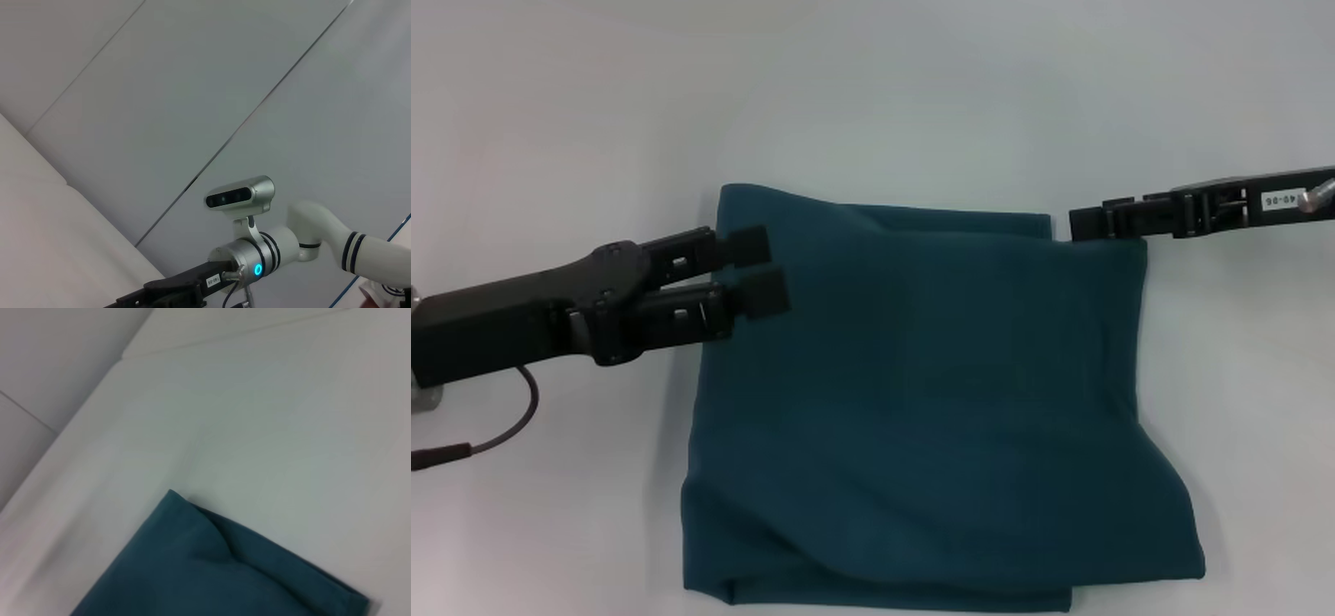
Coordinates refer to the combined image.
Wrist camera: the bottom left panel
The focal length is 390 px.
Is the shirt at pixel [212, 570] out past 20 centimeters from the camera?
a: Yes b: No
a
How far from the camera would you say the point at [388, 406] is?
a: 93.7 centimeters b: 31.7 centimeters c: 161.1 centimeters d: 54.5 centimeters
b
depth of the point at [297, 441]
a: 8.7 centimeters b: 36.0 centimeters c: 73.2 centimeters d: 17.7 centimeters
b
